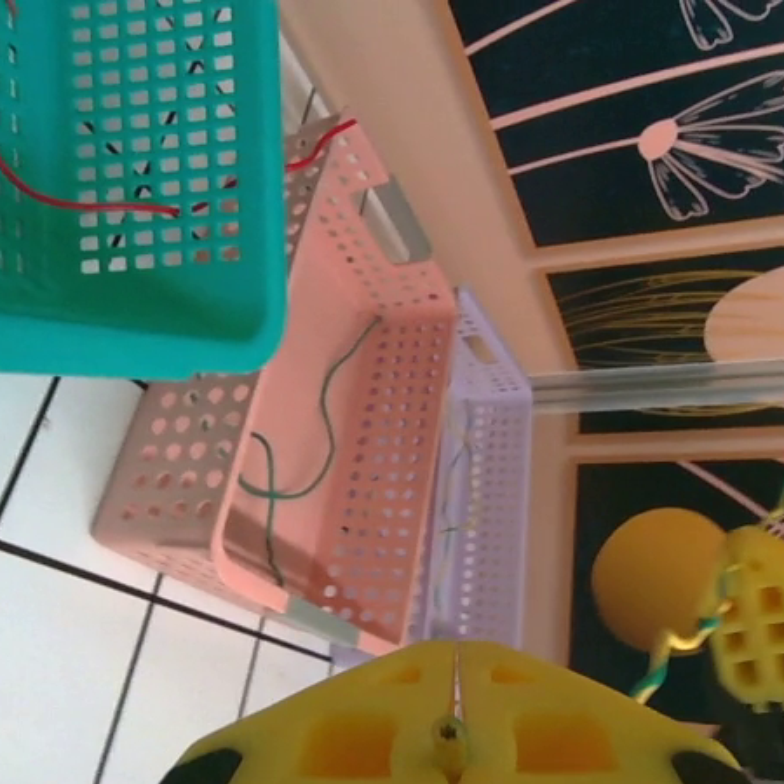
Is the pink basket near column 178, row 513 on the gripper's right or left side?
Left
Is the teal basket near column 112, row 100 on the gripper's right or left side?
Left
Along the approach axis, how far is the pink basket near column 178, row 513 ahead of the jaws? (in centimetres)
19cm
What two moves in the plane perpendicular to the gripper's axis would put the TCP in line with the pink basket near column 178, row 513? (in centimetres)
Left 12cm; down 10cm
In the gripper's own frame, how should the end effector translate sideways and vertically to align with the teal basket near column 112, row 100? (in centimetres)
Left 15cm; up 7cm
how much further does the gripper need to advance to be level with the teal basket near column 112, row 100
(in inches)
11in
